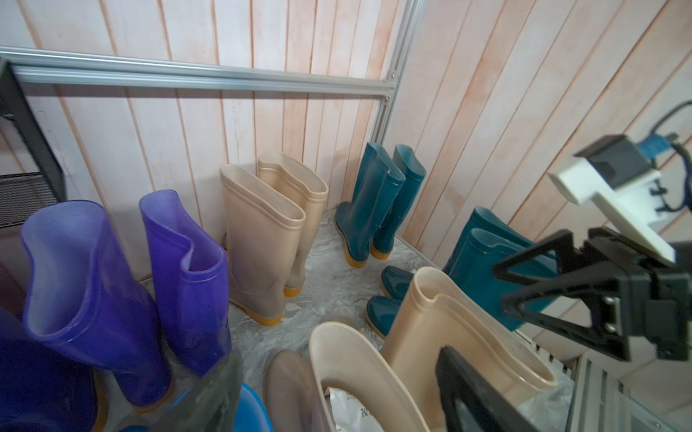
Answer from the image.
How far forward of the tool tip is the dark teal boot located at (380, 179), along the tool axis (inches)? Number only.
16.8
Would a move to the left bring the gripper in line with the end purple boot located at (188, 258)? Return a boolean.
True
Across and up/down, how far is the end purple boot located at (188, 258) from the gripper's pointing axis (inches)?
left: 6.0, down: 2.1
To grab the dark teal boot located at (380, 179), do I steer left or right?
right
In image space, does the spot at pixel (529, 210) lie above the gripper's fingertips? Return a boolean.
True
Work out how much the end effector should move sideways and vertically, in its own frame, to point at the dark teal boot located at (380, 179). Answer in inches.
right: 3.4, down: 2.7
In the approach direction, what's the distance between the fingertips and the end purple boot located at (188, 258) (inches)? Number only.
5.5
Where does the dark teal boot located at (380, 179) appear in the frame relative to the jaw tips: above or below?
Above
